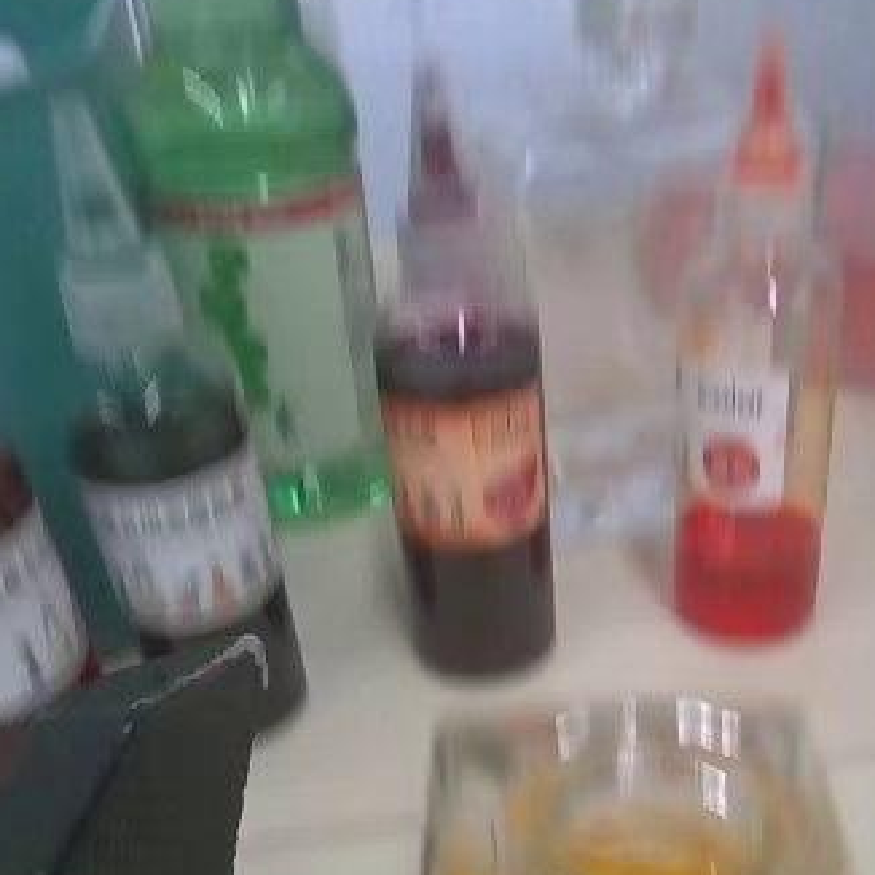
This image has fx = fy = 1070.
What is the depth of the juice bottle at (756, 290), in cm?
25.2
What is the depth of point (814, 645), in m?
0.282
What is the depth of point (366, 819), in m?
0.241
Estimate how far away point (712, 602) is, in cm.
27.3
